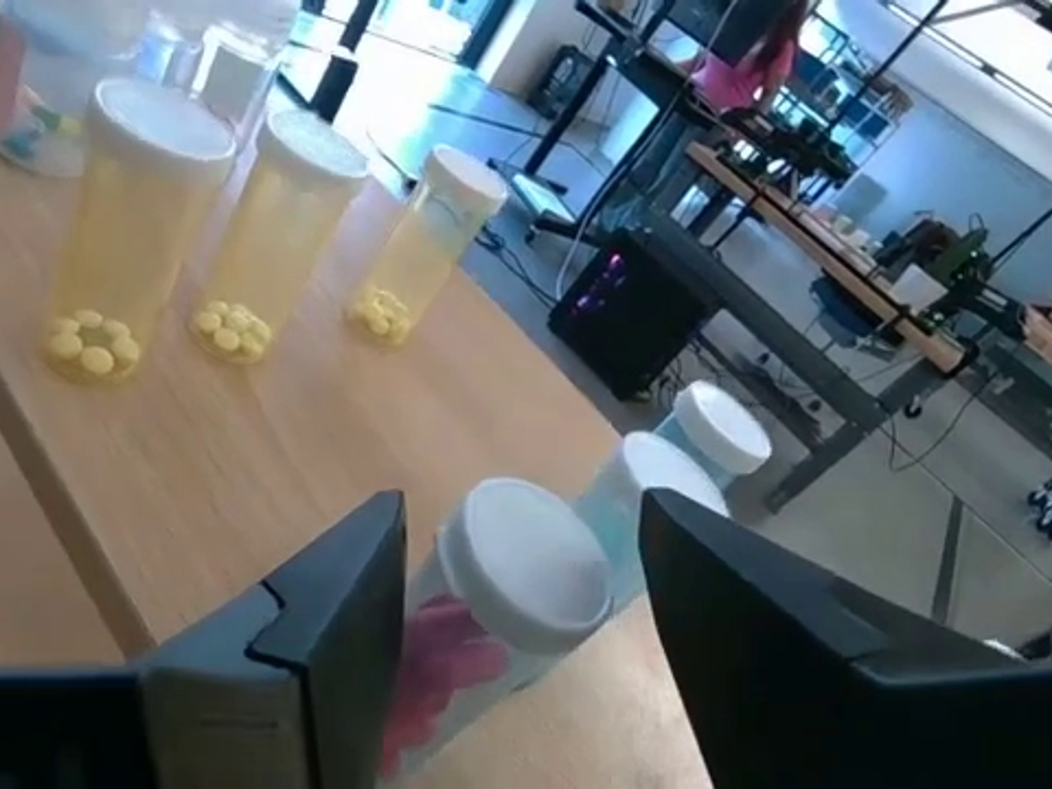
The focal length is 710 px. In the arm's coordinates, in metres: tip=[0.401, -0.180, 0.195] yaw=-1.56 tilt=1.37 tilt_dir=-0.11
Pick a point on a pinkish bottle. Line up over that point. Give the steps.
Pinkish bottle: at (500, 592)
Going straight down, the gripper lands at: (537, 516)
Error right in the picture: about -0.006 m
Error up in the picture: about -0.017 m
Picture right, in the arm's axes = (cos(yaw), sin(yaw)) = (cos(-1.56), sin(-1.56)) = (0.011, -1.000)
Picture up, in the arm's axes = (-sin(yaw), cos(yaw)) = (1.000, 0.011)
Move = error right * picture right + error up * picture up = -0.006 * (0.011, -1.000) + (-0.017) * (1.000, 0.011) = (-0.017, 0.006) m
New position = tip + move = (0.401, -0.180) + (-0.017, 0.006) = (0.384, -0.174) m
Length of the move = sqrt((-0.017)^2 + 0.006^2) = 0.018 m
Lined up before moving (within 0.02 m)? 0.018 < 0.02, so yes
